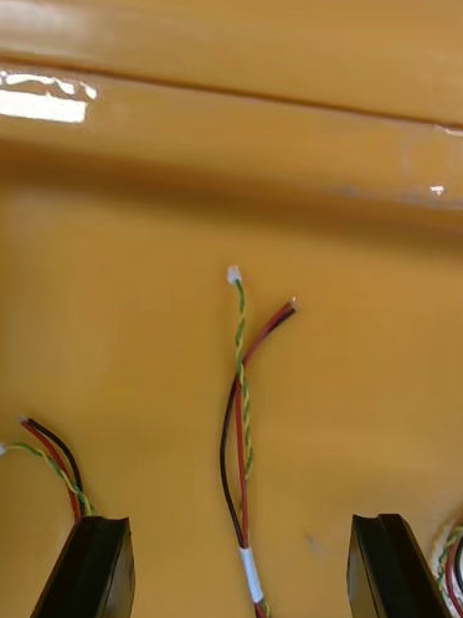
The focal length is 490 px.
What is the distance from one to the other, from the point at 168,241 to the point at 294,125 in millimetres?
81

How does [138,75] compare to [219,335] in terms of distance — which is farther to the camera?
[219,335]

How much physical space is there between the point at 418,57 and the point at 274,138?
0.108ft

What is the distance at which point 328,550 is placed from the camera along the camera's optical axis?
19.2 cm

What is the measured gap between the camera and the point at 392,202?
106 mm

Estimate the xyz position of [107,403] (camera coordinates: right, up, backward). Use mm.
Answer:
(-46, -36, -186)

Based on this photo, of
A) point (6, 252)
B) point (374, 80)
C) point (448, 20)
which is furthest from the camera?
point (6, 252)

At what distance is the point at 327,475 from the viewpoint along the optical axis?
7.30 inches

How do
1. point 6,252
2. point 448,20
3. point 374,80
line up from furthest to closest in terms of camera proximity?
1. point 6,252
2. point 448,20
3. point 374,80

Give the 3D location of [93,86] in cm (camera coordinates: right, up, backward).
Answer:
(-2.9, 4.7, -10.2)

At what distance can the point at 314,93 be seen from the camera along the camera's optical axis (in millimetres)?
99

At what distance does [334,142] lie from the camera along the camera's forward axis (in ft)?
0.33

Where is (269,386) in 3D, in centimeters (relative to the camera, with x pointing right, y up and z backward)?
(1.4, -2.8, -18.0)

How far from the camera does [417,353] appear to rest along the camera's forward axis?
173 millimetres

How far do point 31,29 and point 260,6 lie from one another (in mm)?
83

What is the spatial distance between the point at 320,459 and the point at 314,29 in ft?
0.49

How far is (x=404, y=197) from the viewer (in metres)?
0.10

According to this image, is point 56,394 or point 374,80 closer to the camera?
point 374,80

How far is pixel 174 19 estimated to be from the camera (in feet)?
0.32

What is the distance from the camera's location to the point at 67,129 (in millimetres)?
104

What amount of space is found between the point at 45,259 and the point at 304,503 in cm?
13.2

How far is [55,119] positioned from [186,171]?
30mm
